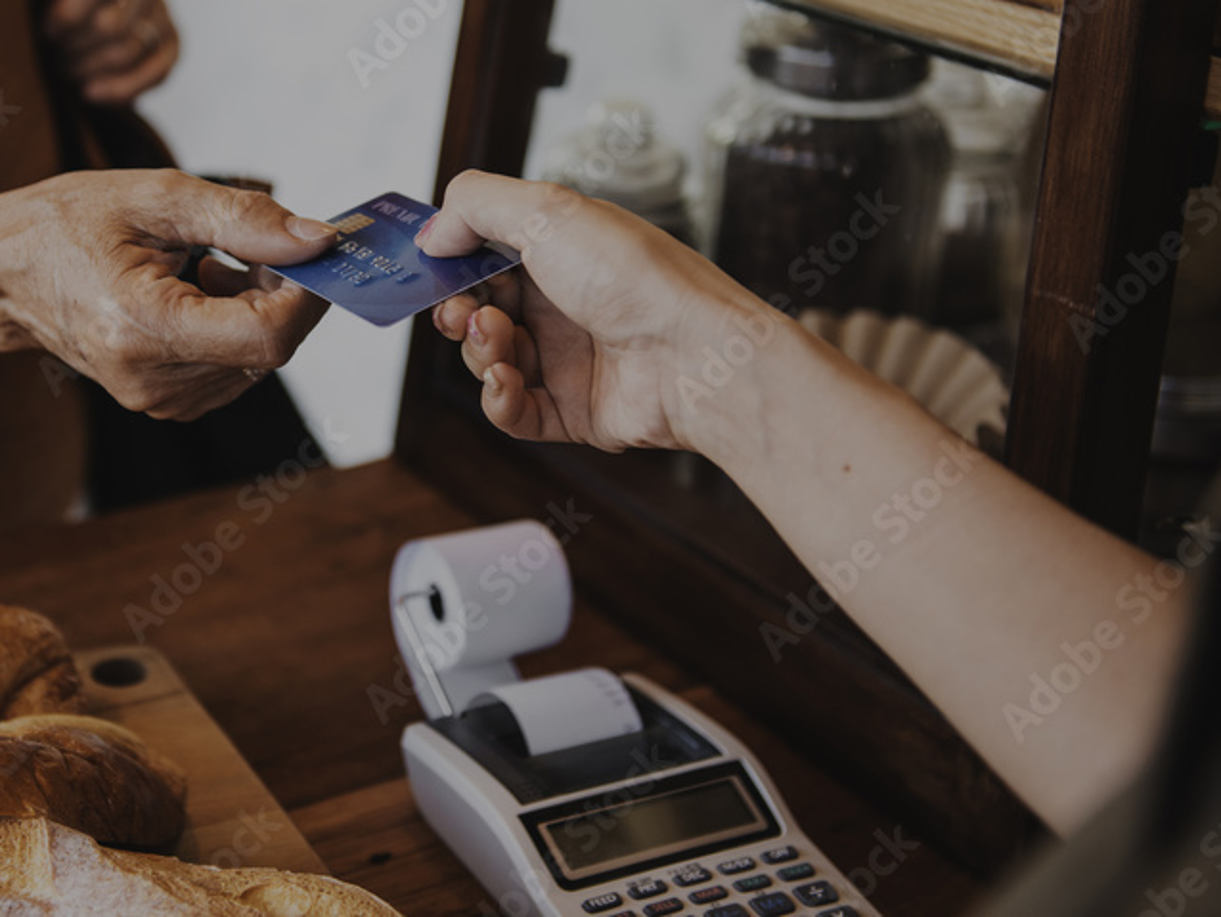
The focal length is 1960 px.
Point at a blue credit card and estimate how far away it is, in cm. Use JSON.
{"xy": [391, 263], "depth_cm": 70.7}
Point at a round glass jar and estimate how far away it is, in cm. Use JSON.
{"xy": [827, 171], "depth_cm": 91.1}
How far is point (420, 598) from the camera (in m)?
0.810
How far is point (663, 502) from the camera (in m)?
0.897
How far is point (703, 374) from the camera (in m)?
0.663
